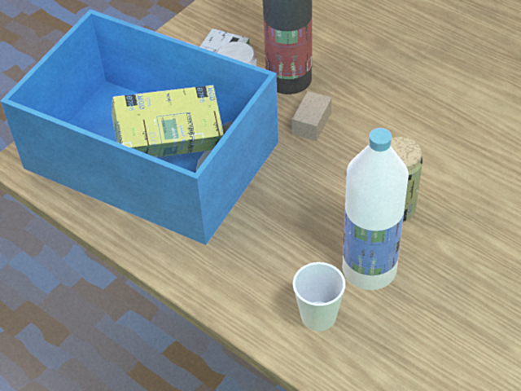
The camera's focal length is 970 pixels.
direct distance point (211, 43)–the bottle at (374, 213) = 0.6 metres
the bottle at (374, 213) depth from viewpoint = 1.4 metres
the cup at (318, 290) distance from viewpoint = 1.5 metres
point (223, 20) depth (from camera) = 2.0 metres
